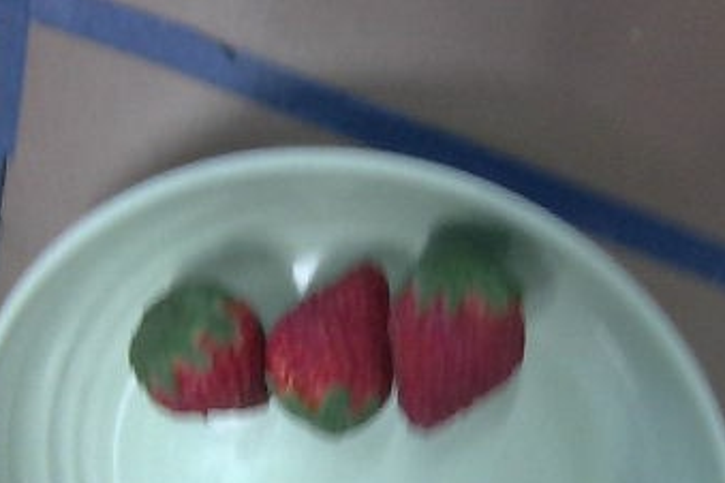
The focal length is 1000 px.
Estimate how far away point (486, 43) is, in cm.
21.2
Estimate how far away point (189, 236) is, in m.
0.224
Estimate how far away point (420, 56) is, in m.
0.215
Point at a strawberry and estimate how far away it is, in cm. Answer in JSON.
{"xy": [328, 362], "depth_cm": 21.6}
